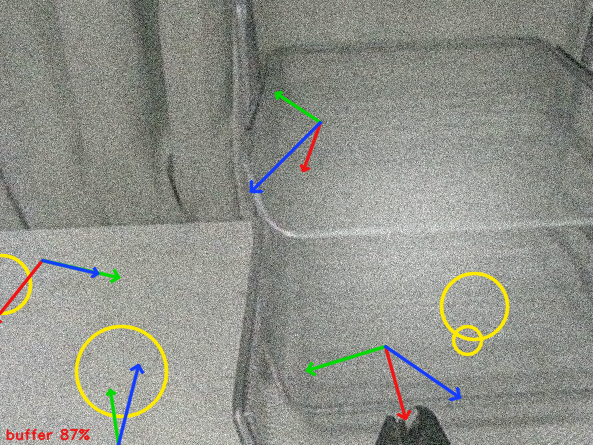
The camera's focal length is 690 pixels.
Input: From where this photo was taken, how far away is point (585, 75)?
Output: 554 mm
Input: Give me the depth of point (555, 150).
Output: 647 mm
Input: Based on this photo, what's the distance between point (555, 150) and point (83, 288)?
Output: 465 mm
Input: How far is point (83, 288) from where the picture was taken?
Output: 653 mm
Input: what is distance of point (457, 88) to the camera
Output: 690 mm
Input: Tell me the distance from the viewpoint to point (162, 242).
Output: 722 mm
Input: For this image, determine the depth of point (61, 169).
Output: 713 mm
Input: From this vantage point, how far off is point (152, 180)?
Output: 712 mm
